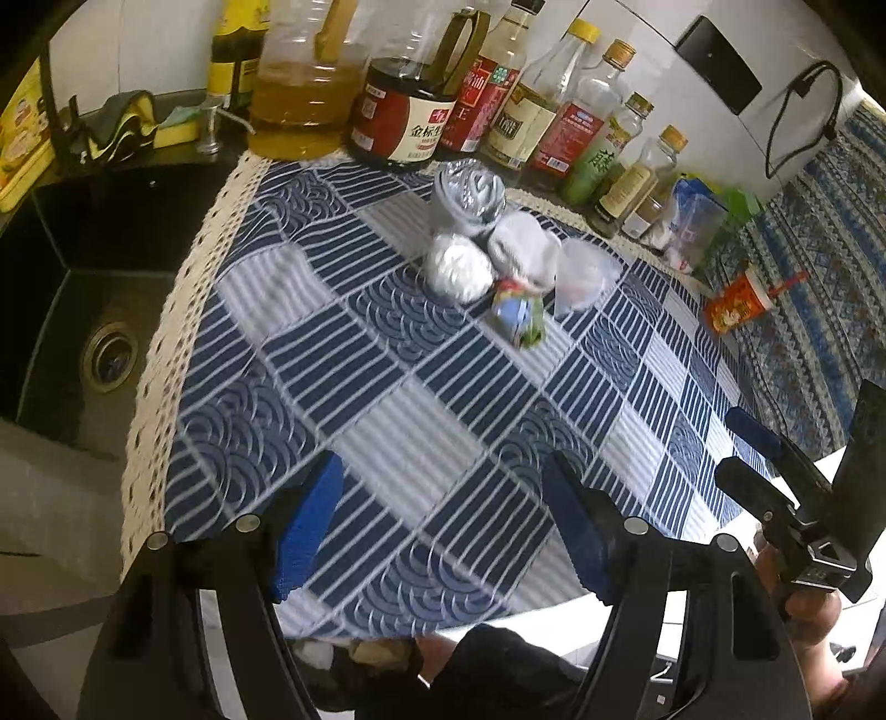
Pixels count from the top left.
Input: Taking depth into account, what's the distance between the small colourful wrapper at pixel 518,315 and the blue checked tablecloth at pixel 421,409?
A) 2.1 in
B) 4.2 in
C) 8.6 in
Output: B
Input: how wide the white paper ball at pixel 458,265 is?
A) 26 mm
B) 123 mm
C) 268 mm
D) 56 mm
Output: D
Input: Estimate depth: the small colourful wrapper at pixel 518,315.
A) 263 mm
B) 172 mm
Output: A
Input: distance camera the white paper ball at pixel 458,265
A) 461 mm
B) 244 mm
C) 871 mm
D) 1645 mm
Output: B
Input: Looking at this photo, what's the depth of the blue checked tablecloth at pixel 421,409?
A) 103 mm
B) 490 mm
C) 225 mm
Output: C
